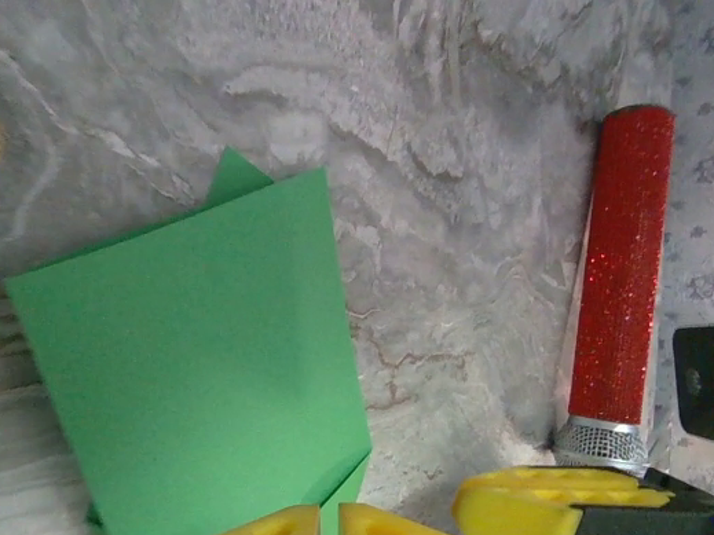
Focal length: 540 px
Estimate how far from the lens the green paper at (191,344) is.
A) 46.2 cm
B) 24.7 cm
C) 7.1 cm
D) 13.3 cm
D
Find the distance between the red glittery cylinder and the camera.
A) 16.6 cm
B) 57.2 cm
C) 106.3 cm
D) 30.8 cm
D
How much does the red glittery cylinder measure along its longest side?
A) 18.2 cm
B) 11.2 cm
A
